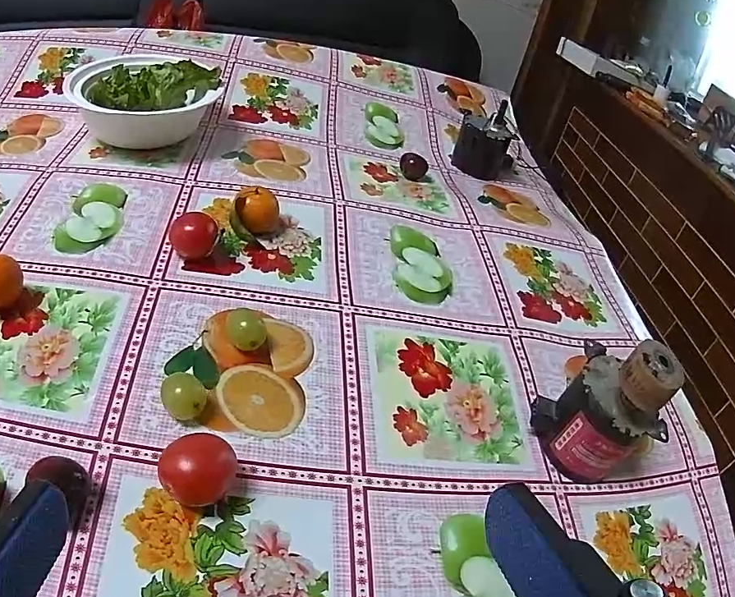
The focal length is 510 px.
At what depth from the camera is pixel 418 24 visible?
142.8 cm

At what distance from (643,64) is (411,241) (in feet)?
4.233

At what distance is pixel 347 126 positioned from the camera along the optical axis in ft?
1.765

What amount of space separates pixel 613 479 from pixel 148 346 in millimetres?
293

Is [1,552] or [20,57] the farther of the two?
[20,57]

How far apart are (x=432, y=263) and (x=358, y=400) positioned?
15.4 cm

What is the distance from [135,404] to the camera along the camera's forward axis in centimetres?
23.0

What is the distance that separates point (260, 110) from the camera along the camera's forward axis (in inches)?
20.07

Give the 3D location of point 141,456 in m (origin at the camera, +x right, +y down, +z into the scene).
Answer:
(-0.104, 0.074, 0.210)

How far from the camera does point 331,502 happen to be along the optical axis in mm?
223

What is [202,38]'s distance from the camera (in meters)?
0.537

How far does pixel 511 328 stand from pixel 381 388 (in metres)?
0.123

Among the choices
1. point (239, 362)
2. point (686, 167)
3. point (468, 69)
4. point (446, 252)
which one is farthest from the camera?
point (468, 69)

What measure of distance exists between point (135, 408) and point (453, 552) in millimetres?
172

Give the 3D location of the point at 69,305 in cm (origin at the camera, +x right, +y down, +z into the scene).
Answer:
(-17.6, 0.1, 26.3)

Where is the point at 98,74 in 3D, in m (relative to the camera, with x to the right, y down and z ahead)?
(-0.248, -0.225, 0.404)

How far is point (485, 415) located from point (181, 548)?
187mm

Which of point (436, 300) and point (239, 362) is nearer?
point (239, 362)

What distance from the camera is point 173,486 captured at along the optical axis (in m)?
0.188

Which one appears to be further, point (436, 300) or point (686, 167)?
point (686, 167)

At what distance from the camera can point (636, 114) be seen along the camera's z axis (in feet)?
3.203

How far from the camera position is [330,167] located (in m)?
0.466

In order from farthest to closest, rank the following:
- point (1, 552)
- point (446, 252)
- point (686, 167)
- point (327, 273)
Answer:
point (686, 167)
point (446, 252)
point (327, 273)
point (1, 552)
